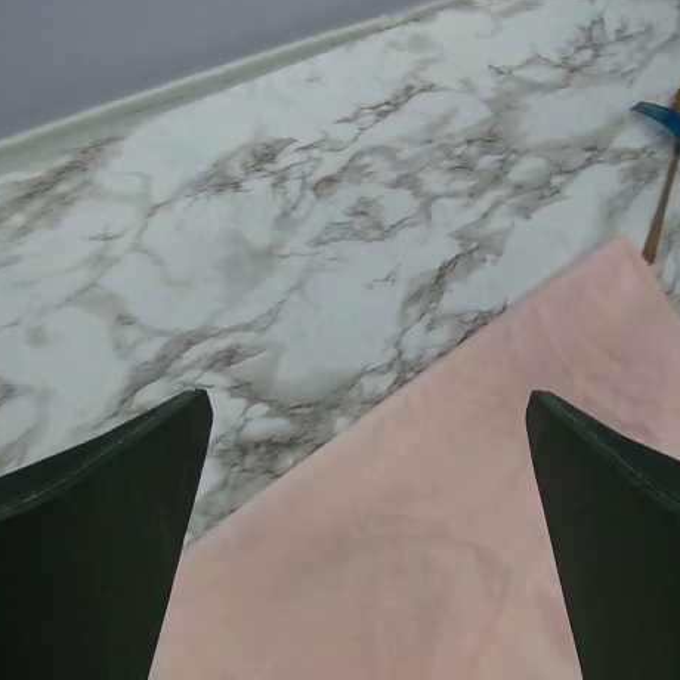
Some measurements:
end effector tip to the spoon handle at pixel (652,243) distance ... 44 cm.
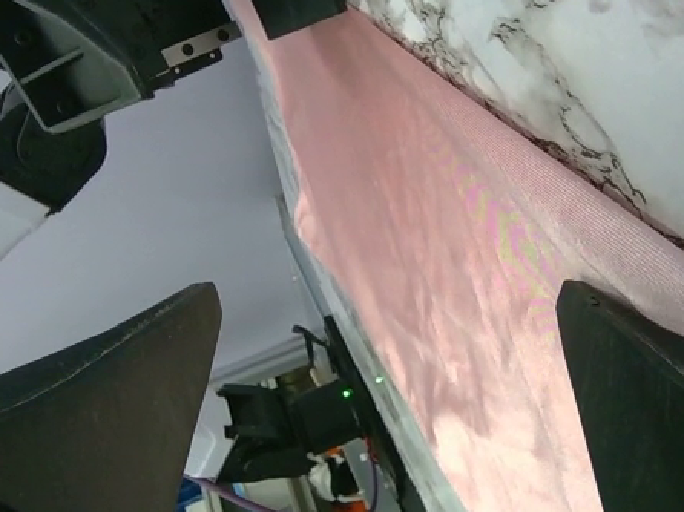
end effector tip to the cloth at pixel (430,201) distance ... 8 cm.
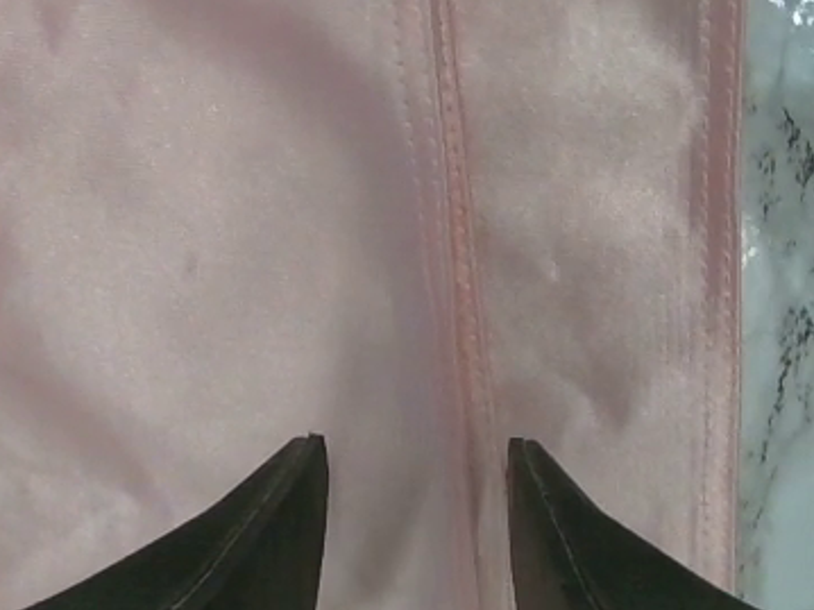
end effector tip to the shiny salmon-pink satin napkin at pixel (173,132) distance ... 7 cm.
